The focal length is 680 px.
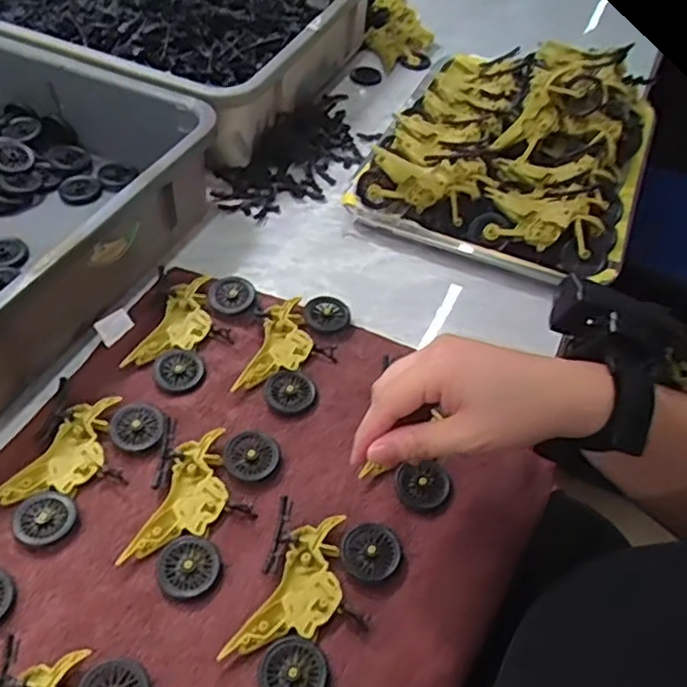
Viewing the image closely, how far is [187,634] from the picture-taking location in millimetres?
400

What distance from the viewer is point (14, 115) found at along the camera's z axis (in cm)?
68.5

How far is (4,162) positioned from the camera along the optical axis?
64.4cm

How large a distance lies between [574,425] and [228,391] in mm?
255

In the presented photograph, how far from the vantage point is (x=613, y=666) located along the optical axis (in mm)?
382

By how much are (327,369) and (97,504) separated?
0.625 feet

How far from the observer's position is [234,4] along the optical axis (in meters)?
0.77

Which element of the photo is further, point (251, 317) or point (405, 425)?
point (251, 317)

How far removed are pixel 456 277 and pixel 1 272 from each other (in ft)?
1.28

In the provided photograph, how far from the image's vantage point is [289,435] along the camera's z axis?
0.49 metres

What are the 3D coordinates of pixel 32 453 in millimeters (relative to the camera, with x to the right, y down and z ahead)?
(-209, 74, 461)

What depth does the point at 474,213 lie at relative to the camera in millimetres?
641

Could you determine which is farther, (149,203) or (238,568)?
(149,203)

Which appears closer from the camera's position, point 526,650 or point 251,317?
point 526,650

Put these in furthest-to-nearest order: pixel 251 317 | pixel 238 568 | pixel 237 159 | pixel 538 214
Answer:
pixel 237 159 > pixel 538 214 > pixel 251 317 > pixel 238 568

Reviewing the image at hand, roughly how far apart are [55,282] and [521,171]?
1.441 feet

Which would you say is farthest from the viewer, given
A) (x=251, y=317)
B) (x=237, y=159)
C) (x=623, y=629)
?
(x=237, y=159)

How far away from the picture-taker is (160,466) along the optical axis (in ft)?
1.50

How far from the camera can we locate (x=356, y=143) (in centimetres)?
74.9

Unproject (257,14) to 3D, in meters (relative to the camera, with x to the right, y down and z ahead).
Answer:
(-0.097, -0.373, 0.776)

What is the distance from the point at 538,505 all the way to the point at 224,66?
56.9 centimetres

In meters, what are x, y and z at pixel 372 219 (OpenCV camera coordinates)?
(0.027, -0.117, 0.642)

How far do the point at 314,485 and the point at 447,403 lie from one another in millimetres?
138
